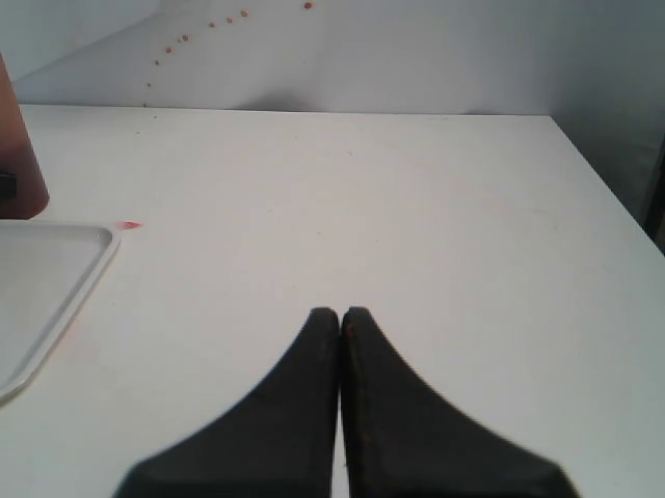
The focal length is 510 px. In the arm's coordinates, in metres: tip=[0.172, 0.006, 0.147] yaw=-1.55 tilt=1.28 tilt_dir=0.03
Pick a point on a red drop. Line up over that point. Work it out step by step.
Red drop: pixel (128, 225)
Spot straight below the gripper: below the picture
Gap right in the picture: about -0.186 m
Gap up in the picture: about 0.305 m
Picture right, in the arm's axes = (cos(yaw), sin(yaw)) = (cos(-1.55), sin(-1.55)) = (0.021, -1.000)
Picture up, in the arm's axes = (-sin(yaw), cos(yaw)) = (1.000, 0.021)
Move = gap right * picture right + gap up * picture up = -0.186 * (0.021, -1.000) + 0.305 * (1.000, 0.021) = (0.301, 0.192) m
New position = tip + move = (0.172, 0.006) + (0.301, 0.192) = (0.473, 0.198) m
Distance to move = sqrt(0.301^2 + 0.192^2) = 0.357 m
Lined up already (within 0.02 m)? 0.357 >= 0.02, so no
